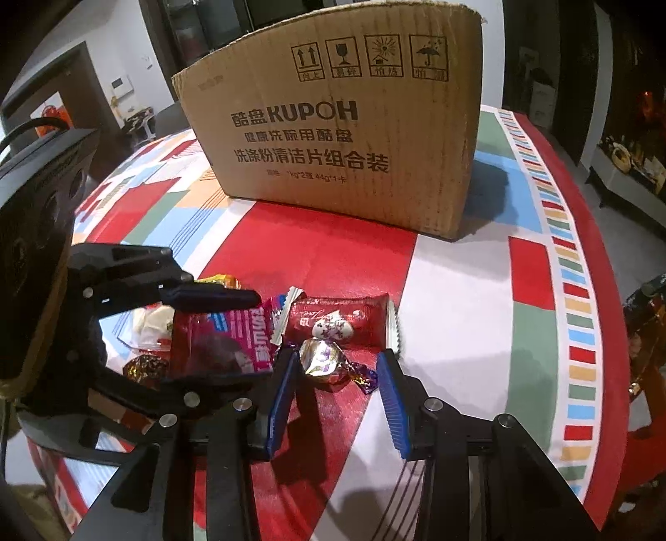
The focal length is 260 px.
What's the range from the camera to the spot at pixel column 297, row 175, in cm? About 18 centimeters.
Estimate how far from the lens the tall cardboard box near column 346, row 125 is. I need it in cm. About 13 centimeters.
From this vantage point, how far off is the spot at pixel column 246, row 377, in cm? About 11 centimeters.
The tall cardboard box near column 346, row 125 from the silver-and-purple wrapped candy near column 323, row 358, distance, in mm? About 128 millimeters.
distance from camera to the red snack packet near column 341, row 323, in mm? About 128 millimeters.
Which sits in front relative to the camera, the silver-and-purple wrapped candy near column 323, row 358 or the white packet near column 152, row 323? The silver-and-purple wrapped candy.
